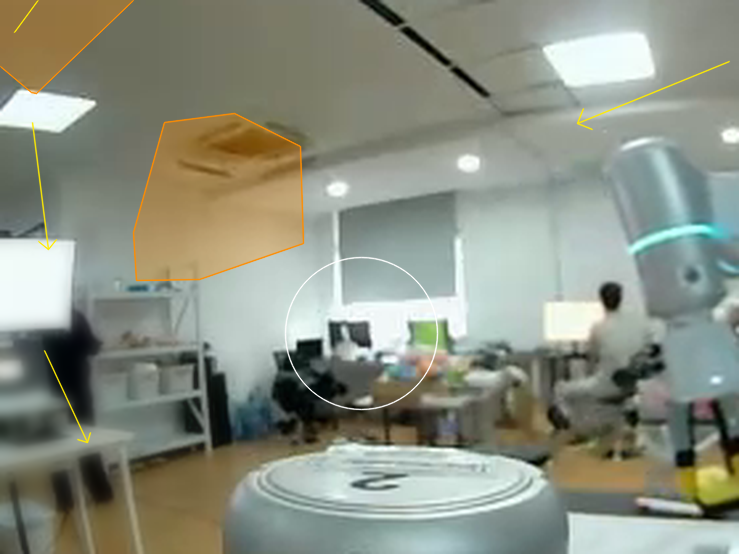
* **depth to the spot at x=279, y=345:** 5.90 meters
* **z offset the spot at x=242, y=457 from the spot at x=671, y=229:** 3.98 meters
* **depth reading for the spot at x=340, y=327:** 5.75 meters
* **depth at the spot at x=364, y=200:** 5.88 meters
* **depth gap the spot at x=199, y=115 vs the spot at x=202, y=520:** 0.86 meters
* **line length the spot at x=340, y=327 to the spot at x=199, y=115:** 2.76 meters
